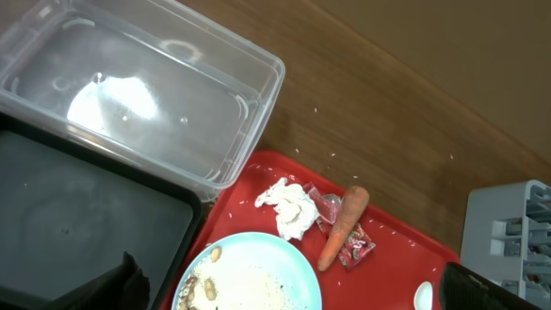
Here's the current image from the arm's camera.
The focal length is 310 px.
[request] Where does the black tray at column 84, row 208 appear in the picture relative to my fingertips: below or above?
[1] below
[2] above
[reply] [2] above
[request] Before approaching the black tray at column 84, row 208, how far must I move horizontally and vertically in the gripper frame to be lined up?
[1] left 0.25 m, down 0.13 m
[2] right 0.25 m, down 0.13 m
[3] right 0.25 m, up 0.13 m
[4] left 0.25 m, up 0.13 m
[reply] [1] left 0.25 m, down 0.13 m
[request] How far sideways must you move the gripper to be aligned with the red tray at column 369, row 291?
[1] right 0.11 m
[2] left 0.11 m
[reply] [1] right 0.11 m
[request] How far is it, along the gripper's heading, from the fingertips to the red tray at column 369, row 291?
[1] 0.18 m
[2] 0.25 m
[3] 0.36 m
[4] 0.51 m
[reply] [2] 0.25 m
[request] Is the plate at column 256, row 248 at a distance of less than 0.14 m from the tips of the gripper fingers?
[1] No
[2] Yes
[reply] [1] No
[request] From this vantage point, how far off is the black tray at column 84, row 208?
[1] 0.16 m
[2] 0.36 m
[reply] [2] 0.36 m
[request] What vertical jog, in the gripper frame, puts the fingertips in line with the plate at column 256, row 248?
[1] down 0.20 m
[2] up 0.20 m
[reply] [1] down 0.20 m
